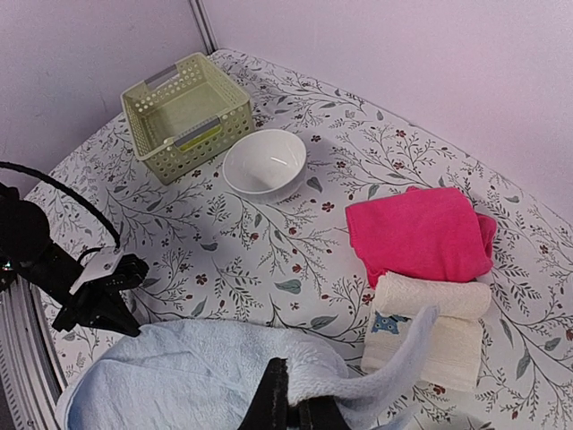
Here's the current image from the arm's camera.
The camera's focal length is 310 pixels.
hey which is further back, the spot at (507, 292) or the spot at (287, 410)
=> spot at (507, 292)
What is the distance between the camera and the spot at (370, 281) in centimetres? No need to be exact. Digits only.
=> 35
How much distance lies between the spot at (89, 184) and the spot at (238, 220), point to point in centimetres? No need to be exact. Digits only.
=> 38
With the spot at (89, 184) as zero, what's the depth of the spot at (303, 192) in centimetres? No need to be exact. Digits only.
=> -11
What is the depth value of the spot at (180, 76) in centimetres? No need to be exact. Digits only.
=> 63
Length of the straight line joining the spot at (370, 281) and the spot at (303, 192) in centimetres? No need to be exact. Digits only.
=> 17
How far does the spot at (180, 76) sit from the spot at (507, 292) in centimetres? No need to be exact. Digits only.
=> 75
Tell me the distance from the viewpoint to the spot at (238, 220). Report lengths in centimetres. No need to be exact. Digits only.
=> 44
